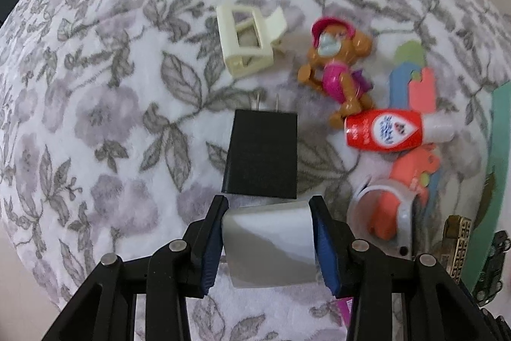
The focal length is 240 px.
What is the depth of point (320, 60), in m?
0.151
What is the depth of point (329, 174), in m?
0.154
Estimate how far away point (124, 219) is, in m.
0.144
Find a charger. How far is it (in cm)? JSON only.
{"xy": [261, 161], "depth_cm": 12.9}
